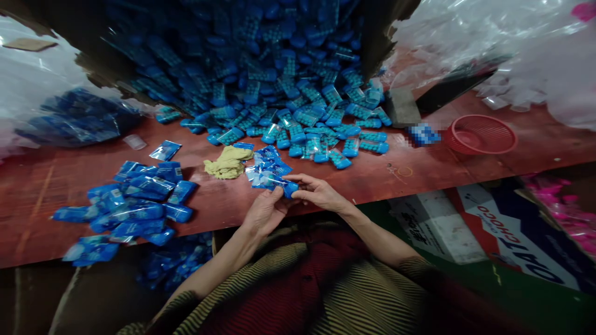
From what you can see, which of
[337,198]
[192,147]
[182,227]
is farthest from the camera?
[192,147]

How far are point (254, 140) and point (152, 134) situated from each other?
1.030ft

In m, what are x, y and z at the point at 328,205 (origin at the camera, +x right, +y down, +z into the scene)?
(0.059, 0.084, 0.247)

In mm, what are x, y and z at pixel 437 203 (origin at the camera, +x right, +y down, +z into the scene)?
(712, 233, 728)

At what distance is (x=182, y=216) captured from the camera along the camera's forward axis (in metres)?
0.32

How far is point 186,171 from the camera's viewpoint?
1.255 feet

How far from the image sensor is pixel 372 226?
0.845 ft

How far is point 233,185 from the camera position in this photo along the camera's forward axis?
0.36 metres

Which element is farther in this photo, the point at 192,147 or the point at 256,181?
the point at 192,147

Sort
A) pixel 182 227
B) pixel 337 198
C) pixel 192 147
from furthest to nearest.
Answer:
pixel 192 147 > pixel 182 227 > pixel 337 198

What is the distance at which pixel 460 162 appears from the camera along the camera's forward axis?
36.8 centimetres

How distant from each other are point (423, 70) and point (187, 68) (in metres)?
0.54

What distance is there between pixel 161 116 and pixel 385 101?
0.65 metres

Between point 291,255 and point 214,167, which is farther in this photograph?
point 214,167

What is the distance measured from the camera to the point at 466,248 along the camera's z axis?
2.183ft

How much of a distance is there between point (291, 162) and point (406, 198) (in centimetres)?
80.5

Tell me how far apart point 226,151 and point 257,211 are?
0.24m

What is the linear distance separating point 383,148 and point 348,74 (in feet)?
0.91

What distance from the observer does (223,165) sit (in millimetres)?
360

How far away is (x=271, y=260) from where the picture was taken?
0.24m

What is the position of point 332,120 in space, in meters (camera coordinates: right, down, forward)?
(0.103, -0.166, 0.388)

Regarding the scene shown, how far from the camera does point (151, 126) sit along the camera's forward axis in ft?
1.45

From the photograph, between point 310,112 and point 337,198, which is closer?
point 337,198
